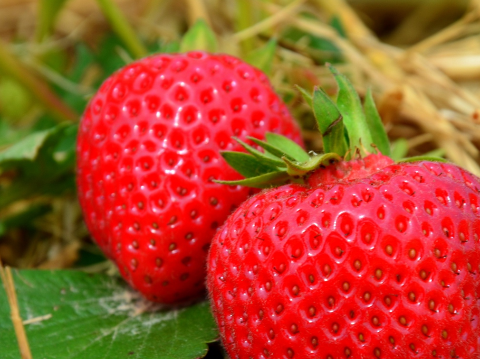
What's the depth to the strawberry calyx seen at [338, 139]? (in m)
0.131
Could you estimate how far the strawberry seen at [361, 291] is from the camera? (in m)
0.120
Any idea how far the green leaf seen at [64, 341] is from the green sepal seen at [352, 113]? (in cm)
5.0
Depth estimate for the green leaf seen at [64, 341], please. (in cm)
14.4
